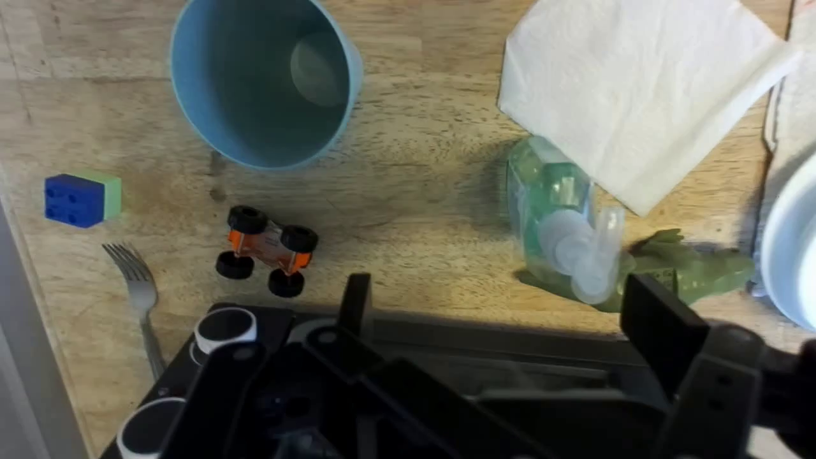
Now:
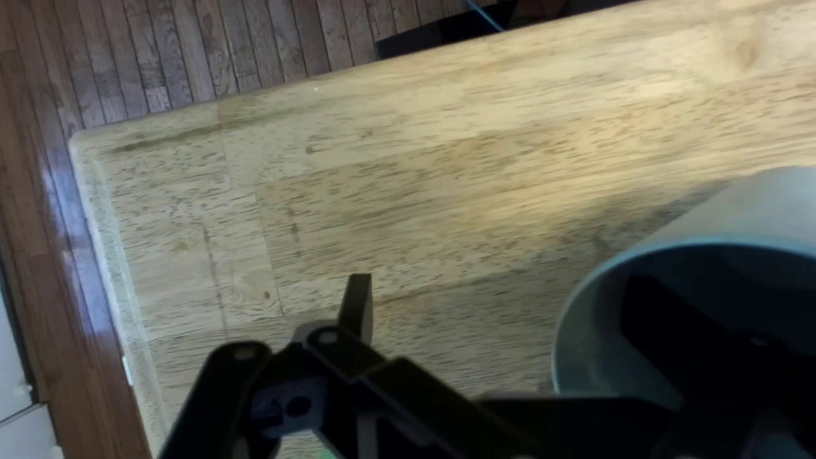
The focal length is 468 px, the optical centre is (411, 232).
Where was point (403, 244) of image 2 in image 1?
[126, 44]
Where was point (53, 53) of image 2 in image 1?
out of view
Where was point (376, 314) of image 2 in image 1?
[111, 88]
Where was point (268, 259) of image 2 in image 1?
[40, 38]
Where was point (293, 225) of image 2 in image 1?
[56, 17]
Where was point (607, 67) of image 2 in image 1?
out of view
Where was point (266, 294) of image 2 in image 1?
[42, 62]
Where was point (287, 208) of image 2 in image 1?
[51, 4]
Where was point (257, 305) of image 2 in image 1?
[36, 68]
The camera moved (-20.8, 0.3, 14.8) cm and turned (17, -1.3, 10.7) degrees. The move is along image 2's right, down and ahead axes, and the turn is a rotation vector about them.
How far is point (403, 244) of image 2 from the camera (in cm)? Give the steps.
Match in image 1: (126, 44)
Lens distortion: small
Without the rotation = (126, 44) rotated by (-17, 1.3, -10.7) degrees = (140, 243)
Parallax in x = 140 - 403 = -263 px
Pixels from centre = 140 - 411 = -271 px
Depth = (focal length * move right - pixels from centre * move ahead) / parallax = (468 * (-20.8) - (-271) * 14.8) / (-263) = (-9734.4 - (-4010.8)) / (-263) = -5723.6 / (-263) = 21.8 cm
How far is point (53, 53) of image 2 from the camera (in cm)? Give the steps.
Match in image 1: out of view, so can't triangulate
Estimated depth: about 114.9 cm
